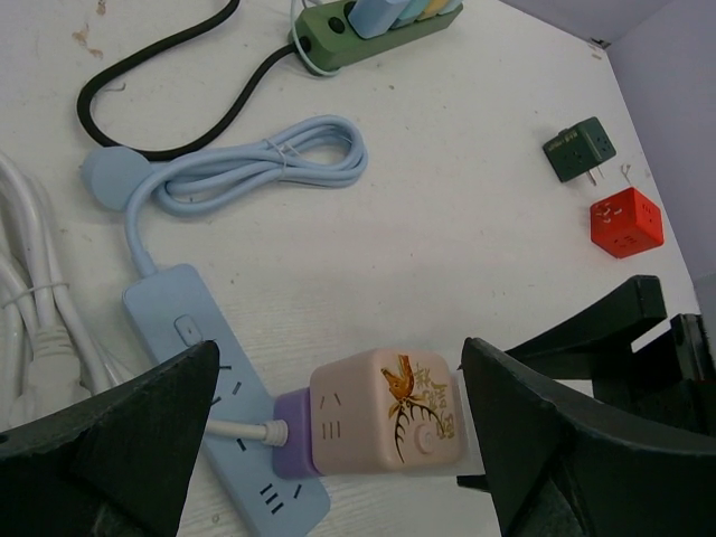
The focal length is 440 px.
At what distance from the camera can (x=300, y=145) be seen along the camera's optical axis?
0.341 m

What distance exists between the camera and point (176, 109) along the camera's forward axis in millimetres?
313

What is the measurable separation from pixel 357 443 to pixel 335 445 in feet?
0.054

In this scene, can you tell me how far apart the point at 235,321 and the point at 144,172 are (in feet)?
0.352

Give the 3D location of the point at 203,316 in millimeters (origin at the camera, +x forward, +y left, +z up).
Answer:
(253, 94, -26)

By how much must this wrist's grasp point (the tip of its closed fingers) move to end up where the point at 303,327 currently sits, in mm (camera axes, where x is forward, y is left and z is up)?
(167, 36, -15)

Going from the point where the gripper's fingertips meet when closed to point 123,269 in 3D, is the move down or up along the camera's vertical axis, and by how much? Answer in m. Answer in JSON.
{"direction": "up", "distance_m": 0.026}

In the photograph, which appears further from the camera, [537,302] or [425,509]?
[537,302]

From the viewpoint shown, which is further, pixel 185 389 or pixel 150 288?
pixel 150 288

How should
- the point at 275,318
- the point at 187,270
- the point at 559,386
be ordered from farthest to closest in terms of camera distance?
the point at 275,318
the point at 187,270
the point at 559,386

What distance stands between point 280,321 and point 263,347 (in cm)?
2.2

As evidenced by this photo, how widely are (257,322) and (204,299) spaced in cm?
5.1

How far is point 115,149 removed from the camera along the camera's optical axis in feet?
0.810

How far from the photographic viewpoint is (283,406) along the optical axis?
0.821ft

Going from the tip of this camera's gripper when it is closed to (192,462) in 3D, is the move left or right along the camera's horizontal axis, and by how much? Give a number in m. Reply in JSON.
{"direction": "left", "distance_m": 0.041}

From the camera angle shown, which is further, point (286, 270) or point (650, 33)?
point (650, 33)

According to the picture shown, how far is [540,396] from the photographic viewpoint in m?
0.092

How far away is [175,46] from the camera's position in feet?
1.073

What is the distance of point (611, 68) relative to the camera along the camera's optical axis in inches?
30.37

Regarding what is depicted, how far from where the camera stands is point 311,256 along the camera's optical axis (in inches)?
13.21

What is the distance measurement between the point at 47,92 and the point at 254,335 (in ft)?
0.659

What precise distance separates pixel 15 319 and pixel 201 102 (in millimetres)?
191

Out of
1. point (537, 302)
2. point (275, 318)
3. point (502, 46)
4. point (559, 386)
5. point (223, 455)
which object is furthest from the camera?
point (502, 46)

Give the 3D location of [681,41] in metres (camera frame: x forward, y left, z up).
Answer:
(0.735, -0.539, 0.392)

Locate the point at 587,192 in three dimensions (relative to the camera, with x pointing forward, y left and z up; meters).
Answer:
(0.591, -0.304, 0.108)

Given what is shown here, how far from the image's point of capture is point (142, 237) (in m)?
0.275

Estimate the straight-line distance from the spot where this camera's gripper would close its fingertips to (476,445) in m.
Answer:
0.122
